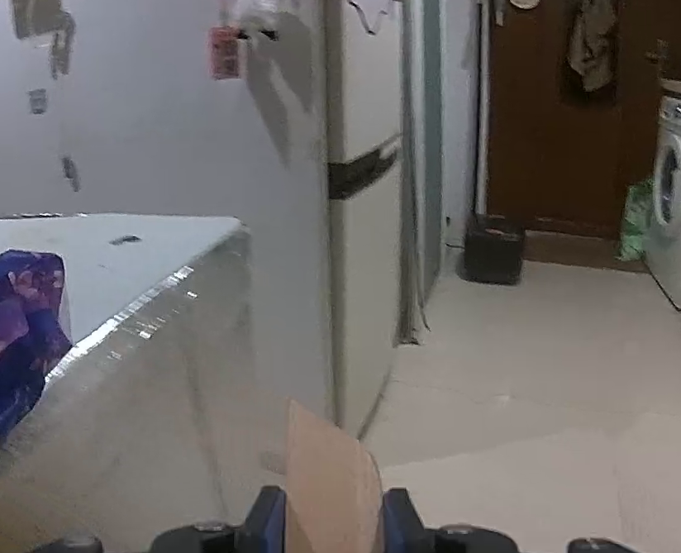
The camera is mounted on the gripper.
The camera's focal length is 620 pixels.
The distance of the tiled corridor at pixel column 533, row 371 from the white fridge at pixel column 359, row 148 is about 98 cm.
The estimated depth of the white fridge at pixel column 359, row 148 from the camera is 124 cm.
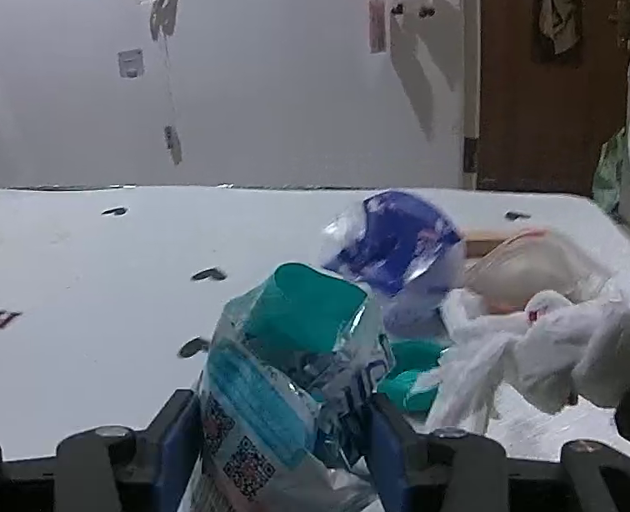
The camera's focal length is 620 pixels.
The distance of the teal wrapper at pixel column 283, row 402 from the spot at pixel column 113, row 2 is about 125 cm.
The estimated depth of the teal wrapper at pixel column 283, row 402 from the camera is 13 cm.
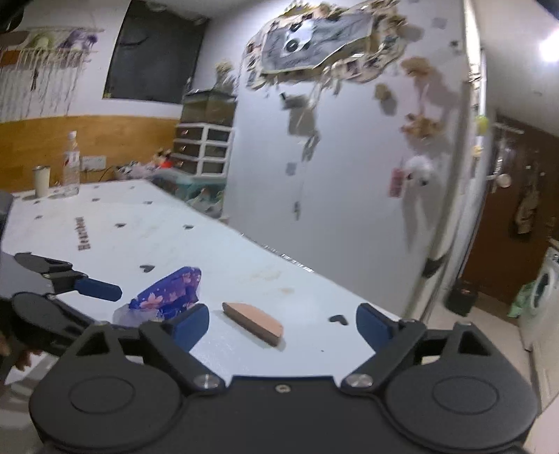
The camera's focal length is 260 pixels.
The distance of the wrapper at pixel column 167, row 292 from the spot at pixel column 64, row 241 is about 37 cm.
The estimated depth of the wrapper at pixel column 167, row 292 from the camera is 25 cm.
